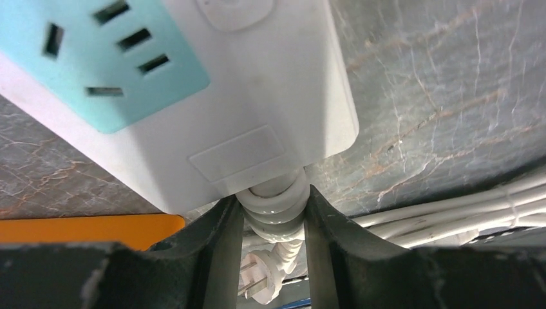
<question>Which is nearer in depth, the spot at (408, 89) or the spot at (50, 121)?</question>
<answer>The spot at (50, 121)</answer>
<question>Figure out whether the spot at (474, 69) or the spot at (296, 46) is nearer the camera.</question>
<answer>The spot at (296, 46)</answer>
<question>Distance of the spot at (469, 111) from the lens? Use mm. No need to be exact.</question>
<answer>Around 136 millimeters</answer>
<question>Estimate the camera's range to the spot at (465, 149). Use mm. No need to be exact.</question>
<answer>Around 158 millimeters</answer>
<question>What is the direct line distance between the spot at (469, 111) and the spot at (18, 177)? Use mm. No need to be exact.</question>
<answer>Around 209 millimeters</answer>
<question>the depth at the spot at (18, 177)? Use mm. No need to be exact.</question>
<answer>Around 119 millimeters</answer>
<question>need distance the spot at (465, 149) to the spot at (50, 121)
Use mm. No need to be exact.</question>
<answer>Around 187 millimeters</answer>
